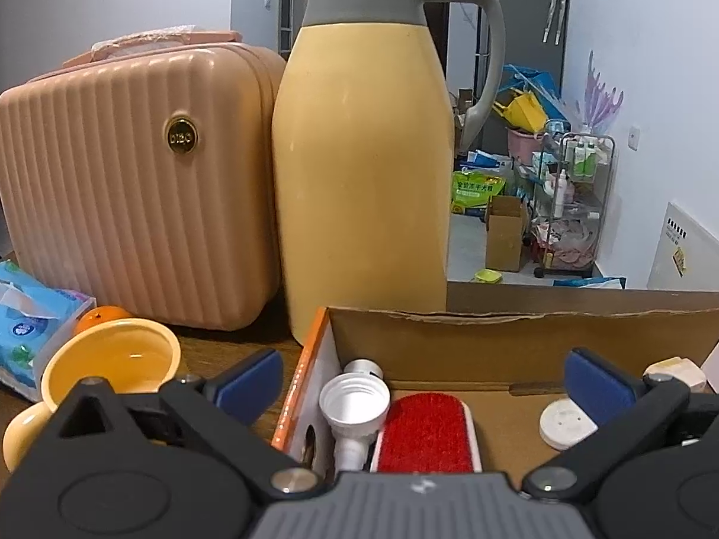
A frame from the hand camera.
> If the image centre were the origin and the x-axis pointed right, would the small white round disc at (564,423)'s x value be negative or positive?
positive
> To keep the cardboard box at (504,212) in view, which half of the photo should you cover, the left or right?
left
> Would the cardboard box at (504,212) sit on the left once the photo is rotated through 180 degrees?
yes
